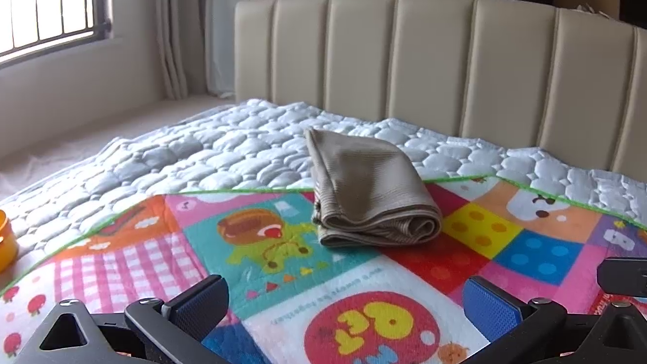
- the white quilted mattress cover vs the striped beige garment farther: The white quilted mattress cover.
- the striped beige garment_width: 0.15m.
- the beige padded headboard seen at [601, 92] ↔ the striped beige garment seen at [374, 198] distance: 0.58m.
